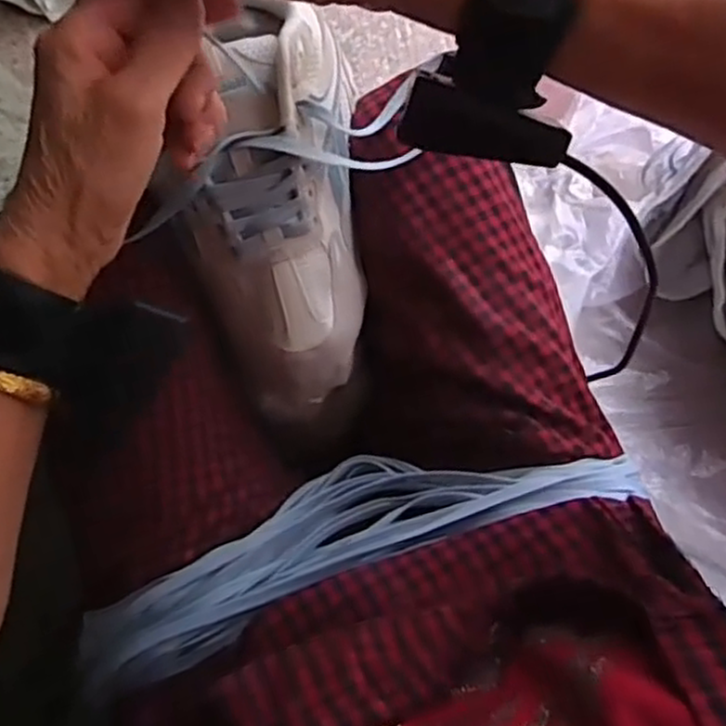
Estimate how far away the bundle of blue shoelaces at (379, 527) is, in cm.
42.7
